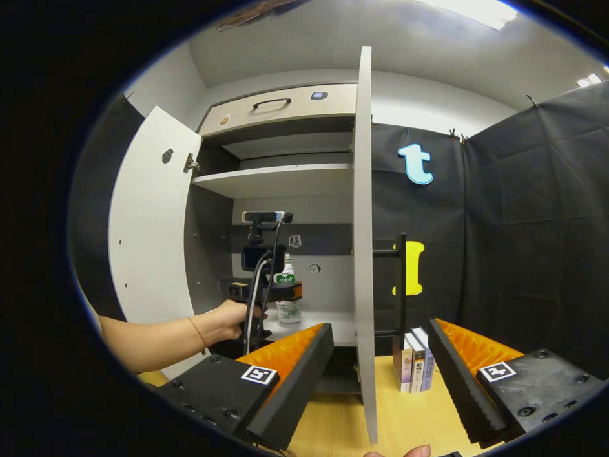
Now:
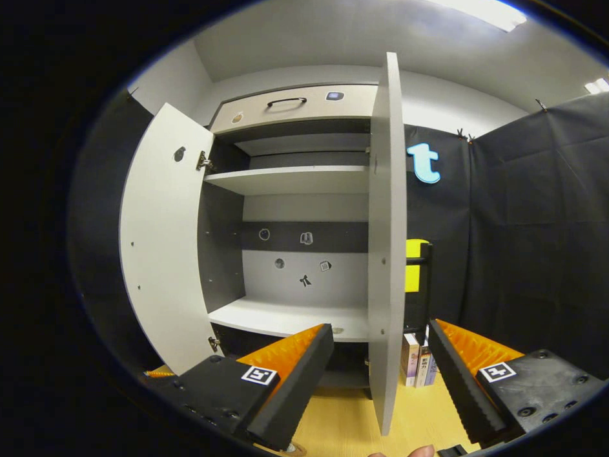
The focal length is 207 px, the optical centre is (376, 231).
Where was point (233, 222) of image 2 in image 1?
[222, 225]
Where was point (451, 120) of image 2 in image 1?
[444, 121]
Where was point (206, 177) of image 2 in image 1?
[193, 179]
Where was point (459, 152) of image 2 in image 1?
[452, 153]
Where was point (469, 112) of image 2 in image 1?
[463, 113]
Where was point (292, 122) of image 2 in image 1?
[277, 122]
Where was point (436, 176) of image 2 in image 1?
[428, 176]
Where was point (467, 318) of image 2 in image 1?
[466, 319]
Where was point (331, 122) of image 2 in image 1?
[315, 121]
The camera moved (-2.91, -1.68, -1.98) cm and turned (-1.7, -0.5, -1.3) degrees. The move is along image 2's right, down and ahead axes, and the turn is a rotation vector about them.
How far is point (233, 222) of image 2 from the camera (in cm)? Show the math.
In image 1: (222, 225)
Lens distortion: too large to triangulate
Estimated depth ≈ 60.4 cm
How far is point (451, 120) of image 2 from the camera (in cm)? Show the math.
In image 1: (444, 121)
Lens distortion: too large to triangulate
Estimated depth ≈ 130.0 cm
